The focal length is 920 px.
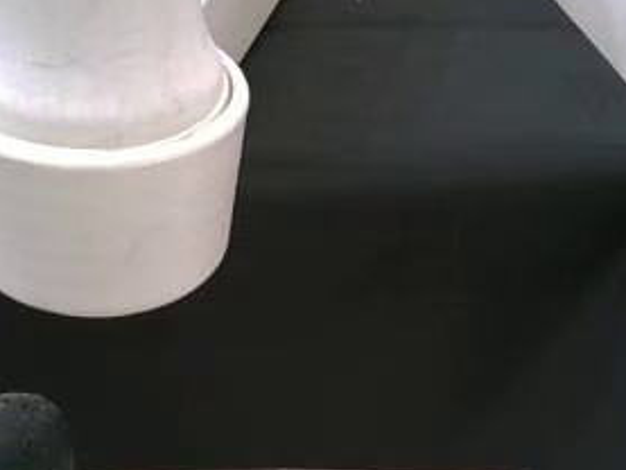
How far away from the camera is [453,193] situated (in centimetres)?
28.4

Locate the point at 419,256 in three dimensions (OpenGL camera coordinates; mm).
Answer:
(34, -7, -292)

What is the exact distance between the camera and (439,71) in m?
0.330

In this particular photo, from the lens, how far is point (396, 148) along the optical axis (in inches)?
11.16

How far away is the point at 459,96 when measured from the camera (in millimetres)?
316

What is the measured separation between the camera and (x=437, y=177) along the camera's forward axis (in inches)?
11.11

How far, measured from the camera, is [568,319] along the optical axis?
31.7 centimetres

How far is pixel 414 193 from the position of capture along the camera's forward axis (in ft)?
0.921

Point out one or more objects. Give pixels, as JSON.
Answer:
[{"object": "corner socket", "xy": [89, 170]}]

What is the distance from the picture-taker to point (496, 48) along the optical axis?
13.97 inches
